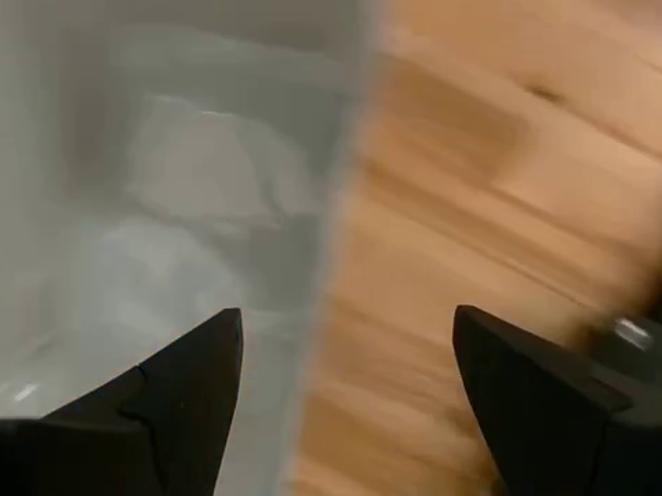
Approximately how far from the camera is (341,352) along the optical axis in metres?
0.22

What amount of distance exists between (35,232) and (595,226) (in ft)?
0.88

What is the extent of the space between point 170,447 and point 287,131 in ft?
0.55

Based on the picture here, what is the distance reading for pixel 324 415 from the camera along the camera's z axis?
0.22 m

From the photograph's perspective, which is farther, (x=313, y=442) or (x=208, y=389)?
(x=313, y=442)

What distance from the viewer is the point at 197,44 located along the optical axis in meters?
0.20

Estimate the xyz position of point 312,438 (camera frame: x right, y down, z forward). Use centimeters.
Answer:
(-1.0, 9.6, 22.4)

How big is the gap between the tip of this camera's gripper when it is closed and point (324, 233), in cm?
10.8

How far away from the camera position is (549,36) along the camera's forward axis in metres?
0.20

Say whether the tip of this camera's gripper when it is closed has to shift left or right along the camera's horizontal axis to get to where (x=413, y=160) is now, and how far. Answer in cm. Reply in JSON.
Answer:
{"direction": "right", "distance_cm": 3.2}

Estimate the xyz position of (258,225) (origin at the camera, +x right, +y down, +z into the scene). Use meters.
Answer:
(-0.035, -0.011, 0.214)

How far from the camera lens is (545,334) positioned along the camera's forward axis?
21.8 centimetres

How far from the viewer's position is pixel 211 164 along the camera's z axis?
8.29 inches

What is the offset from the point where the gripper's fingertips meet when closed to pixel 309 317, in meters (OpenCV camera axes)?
(-0.016, 0.015, 0.108)

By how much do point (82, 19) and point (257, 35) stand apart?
0.08 m

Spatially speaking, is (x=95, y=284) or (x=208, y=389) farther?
(x=95, y=284)

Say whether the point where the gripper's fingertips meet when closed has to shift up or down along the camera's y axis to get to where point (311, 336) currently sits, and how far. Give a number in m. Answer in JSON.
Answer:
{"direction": "down", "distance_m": 0.025}

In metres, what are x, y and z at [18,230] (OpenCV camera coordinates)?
(-0.155, -0.009, 0.214)

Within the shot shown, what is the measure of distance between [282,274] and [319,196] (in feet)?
0.14

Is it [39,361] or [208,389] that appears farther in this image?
[39,361]

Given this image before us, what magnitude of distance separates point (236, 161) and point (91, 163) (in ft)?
0.23

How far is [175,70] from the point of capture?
0.21 metres

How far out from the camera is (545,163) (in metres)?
0.21

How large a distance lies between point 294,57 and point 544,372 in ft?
0.59

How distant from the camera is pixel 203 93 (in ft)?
0.68
